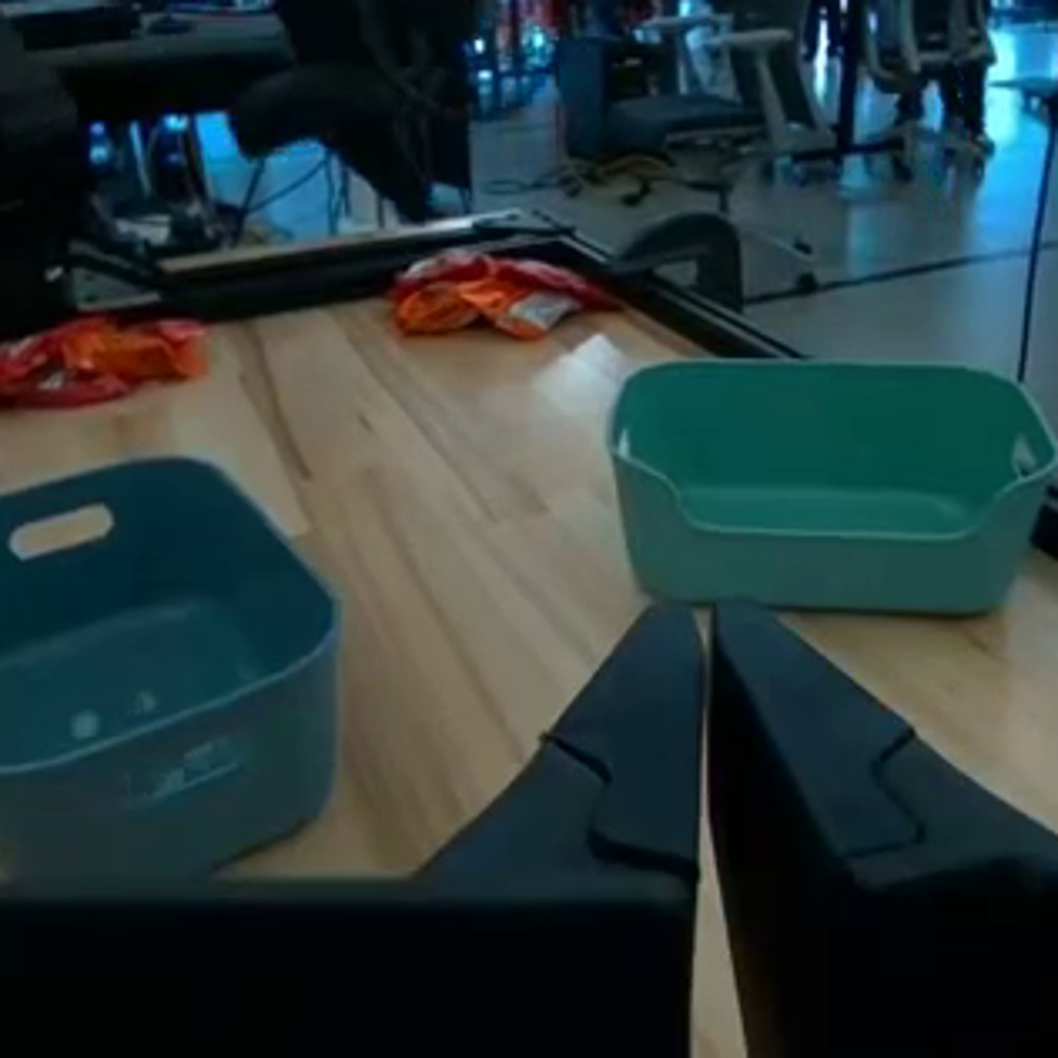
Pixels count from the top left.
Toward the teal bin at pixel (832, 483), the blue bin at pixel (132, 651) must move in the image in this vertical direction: up.
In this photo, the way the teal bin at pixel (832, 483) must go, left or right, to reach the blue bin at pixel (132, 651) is left.
